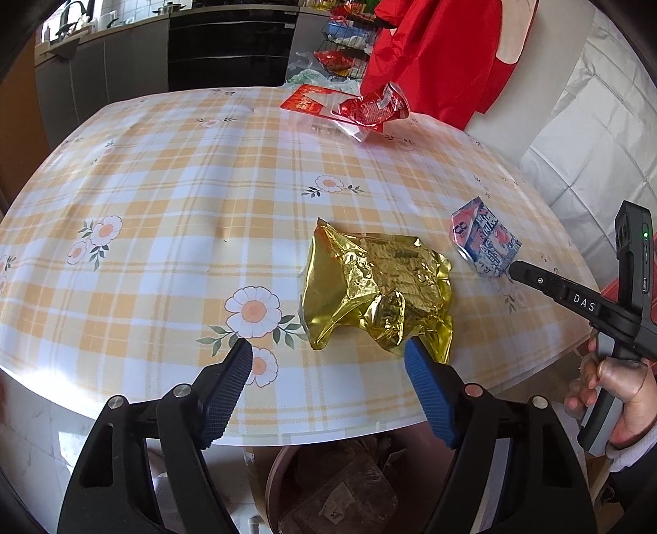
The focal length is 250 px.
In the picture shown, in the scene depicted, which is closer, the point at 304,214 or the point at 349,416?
the point at 349,416

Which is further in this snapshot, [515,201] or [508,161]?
[508,161]

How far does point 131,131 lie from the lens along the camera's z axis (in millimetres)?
266

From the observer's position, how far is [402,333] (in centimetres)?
16.3

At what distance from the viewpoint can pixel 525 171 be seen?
635 mm

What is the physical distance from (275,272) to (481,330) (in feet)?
0.634

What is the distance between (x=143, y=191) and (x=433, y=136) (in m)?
0.542

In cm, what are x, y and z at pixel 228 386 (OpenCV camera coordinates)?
(-3.7, 4.3, 8.4)

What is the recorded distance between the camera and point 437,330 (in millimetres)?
173

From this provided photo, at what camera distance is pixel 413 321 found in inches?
6.48

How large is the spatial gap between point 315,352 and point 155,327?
0.371 ft

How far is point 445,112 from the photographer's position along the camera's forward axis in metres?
0.505

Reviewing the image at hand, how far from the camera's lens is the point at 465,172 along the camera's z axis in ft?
1.292

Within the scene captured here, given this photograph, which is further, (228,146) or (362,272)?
(228,146)

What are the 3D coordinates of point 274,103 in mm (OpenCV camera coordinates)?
(-95, -309, 378)

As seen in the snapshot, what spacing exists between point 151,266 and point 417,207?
0.921 ft

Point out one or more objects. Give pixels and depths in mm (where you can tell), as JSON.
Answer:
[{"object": "crumpled gold foil wrapper", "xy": [378, 288], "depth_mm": 163}, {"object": "checked table", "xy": [164, 185], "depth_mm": 214}, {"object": "blue-and-pink snack bag", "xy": [483, 242], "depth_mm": 237}, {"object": "white padded seat", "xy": [583, 136]}, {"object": "clear tray", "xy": [322, 127]}, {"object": "red garment", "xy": [444, 54]}]

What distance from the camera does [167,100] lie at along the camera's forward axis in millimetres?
345
